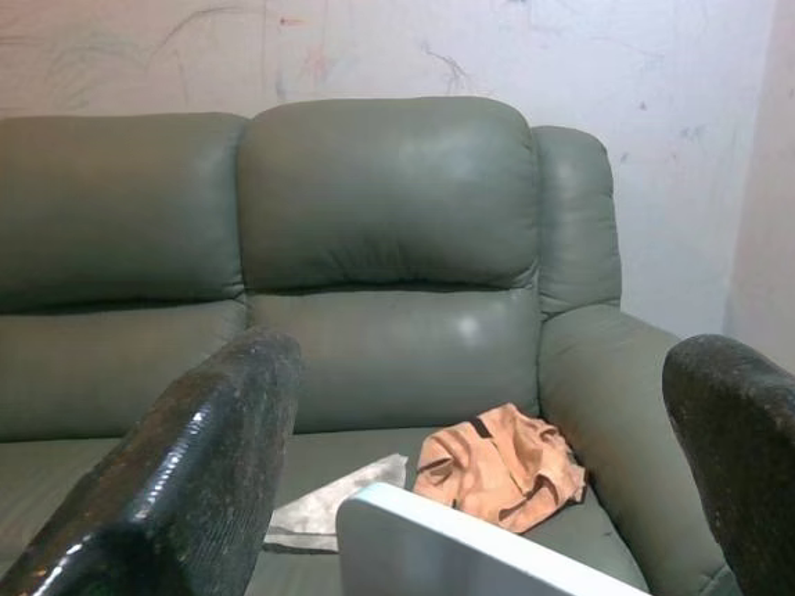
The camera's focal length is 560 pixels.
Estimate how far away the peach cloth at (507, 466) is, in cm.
82.1
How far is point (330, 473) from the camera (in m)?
0.848
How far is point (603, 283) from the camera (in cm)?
105.1
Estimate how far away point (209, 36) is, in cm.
117.5
